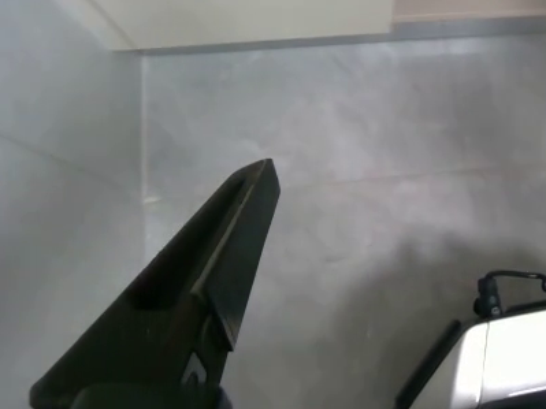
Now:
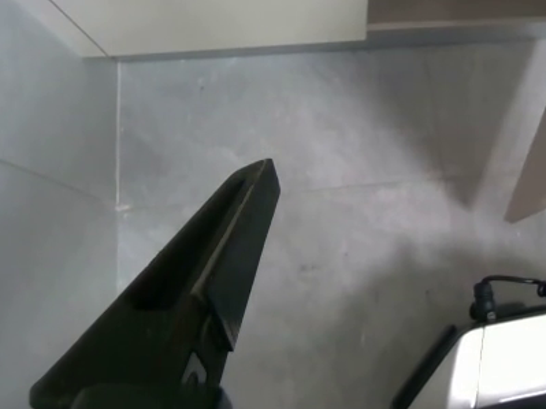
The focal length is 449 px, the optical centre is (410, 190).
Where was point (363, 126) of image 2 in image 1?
[385, 119]
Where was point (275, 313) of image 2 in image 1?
[300, 305]
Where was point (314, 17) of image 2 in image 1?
[340, 9]
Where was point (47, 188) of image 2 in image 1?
[79, 179]
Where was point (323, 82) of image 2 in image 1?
[345, 75]
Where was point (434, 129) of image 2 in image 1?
[456, 122]
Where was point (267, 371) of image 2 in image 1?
[292, 362]
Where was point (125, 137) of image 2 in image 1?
[150, 130]
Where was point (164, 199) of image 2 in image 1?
[190, 191]
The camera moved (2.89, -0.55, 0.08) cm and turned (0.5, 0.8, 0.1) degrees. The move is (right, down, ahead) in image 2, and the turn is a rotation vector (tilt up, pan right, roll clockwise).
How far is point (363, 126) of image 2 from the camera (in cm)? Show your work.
Match in image 1: (385, 119)
Lens distortion: small
Corrected for the turn = (385, 119) rotated by (-0.5, -0.8, -0.1) degrees = (379, 123)
Disparity in x = 379 − 363 = 16 px
Pixels from centre = 379 − 410 = -31 px
Depth = (focal length × move right − pixels from centre × move ahead) ÷ disparity = (449 × 2.89 − (-31) × 0.08) ÷ 16 = (1297.61 − (-2.48)) ÷ 16 = 1300.09 ÷ 16 = 81.3 cm
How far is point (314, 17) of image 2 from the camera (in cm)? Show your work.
Match in image 1: (340, 9)
Lens distortion: small
Corrected for the turn = (340, 9) rotated by (-0.5, -0.8, -0.1) degrees = (334, 13)
Disparity in x = 334 − 314 = 20 px
Pixels from centre = 334 − 410 = -76 px
Depth = (focal length × move right − pixels from centre × move ahead) ÷ disparity = (449 × 2.89 − (-76) × 0.08) ÷ 20 = (1297.61 − (-6.08)) ÷ 20 = 1303.69 ÷ 20 = 65.2 cm
